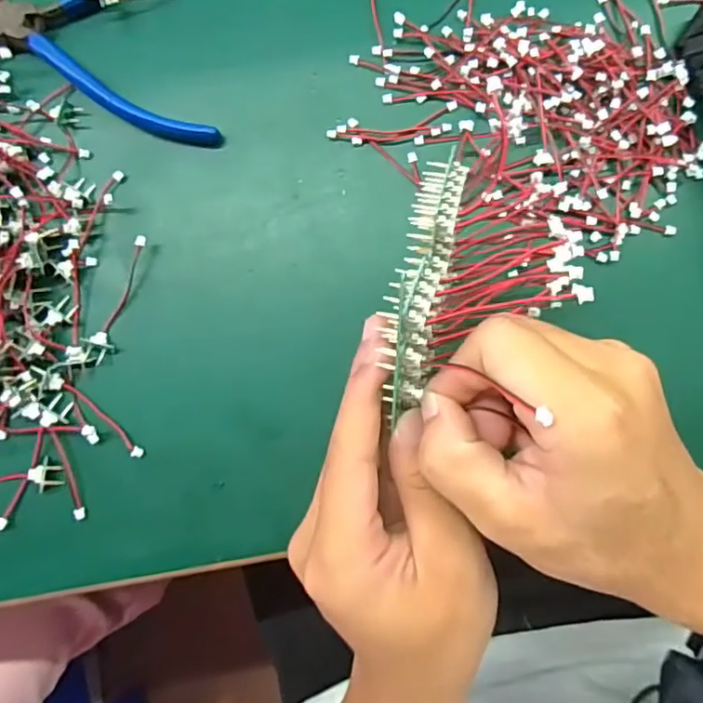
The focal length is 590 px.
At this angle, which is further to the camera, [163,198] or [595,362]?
[163,198]

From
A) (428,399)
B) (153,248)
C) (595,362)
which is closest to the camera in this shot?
(595,362)

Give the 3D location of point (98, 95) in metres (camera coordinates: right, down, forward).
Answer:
(-0.127, -0.130, 0.300)

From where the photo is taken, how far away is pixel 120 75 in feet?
1.039

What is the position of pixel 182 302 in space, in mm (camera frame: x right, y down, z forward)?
(-84, -26, 304)

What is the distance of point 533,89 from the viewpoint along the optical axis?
281 mm

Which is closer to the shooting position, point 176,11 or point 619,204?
point 619,204

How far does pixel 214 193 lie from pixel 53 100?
3.83 inches

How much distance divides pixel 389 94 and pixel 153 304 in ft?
0.529

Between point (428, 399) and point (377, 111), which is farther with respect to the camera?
point (377, 111)

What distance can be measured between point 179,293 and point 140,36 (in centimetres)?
14.6

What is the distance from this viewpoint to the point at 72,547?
30.4 centimetres

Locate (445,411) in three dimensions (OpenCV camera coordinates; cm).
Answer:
(3.3, 2.0, 20.5)

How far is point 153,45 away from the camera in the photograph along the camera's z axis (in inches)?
12.53

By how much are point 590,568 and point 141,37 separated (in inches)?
13.12

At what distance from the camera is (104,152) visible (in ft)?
1.033

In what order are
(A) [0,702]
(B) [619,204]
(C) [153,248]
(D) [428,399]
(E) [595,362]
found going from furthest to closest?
(A) [0,702], (C) [153,248], (B) [619,204], (D) [428,399], (E) [595,362]

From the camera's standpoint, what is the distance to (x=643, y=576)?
190 mm

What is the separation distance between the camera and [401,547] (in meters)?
0.221

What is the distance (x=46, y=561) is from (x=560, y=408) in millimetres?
259

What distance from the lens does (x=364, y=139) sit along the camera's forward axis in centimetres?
29.7

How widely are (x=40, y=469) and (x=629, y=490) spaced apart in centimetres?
26.4

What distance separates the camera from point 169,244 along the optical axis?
1.019ft
